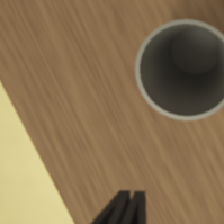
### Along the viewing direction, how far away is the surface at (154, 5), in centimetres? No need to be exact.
39 centimetres

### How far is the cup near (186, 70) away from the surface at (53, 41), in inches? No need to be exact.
5 inches

